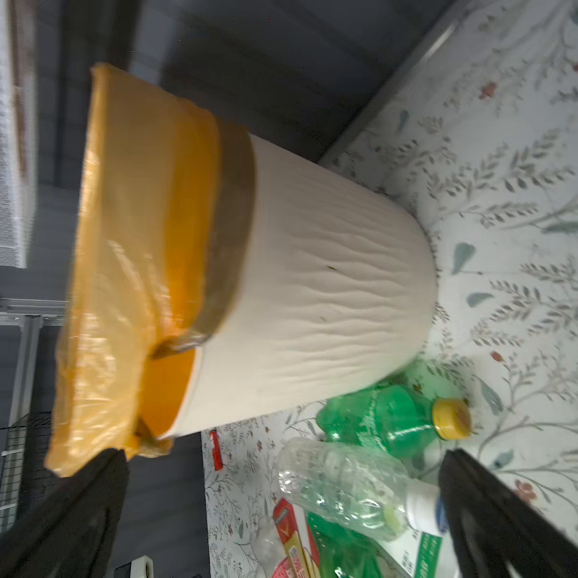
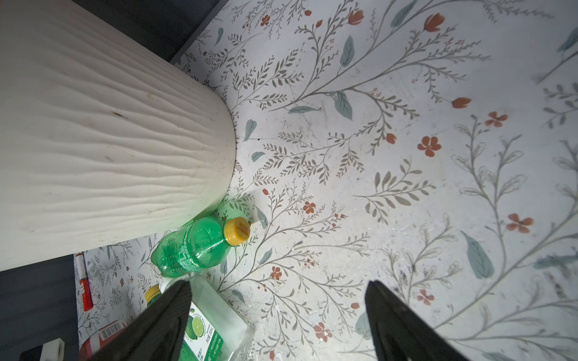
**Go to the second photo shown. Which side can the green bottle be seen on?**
Left.

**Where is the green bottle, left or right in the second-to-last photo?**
Right.

